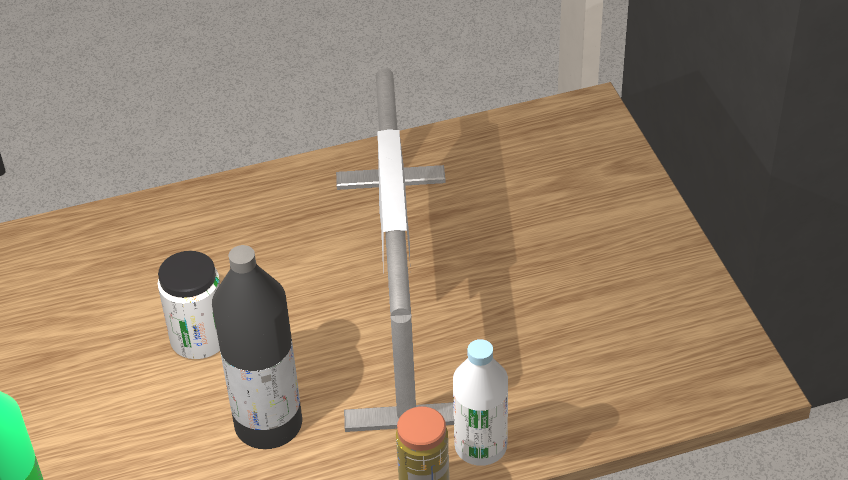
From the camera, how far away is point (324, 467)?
79.36 inches

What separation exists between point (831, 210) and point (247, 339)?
126.9 cm

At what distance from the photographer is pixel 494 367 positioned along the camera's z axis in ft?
6.290

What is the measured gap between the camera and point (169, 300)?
81.28 inches

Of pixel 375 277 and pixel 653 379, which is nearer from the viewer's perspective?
pixel 653 379

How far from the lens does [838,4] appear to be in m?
2.420

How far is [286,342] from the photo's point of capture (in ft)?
6.334

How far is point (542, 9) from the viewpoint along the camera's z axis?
4.094m

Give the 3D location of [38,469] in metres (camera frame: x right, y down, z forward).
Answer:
(-0.446, 0.265, 1.860)

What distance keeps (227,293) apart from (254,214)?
47.8cm

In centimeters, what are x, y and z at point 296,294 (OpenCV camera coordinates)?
(-17.6, 7.5, 222.3)

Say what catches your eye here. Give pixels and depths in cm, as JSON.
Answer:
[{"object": "jar", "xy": [189, 303], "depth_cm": 206.0}]

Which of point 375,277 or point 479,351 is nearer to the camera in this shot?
point 479,351

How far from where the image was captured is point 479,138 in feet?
7.993

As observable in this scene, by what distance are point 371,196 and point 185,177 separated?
1424 mm

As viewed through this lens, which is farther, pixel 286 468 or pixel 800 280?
pixel 800 280

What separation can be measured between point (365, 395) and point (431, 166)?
1.411ft

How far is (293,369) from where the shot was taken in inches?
77.94
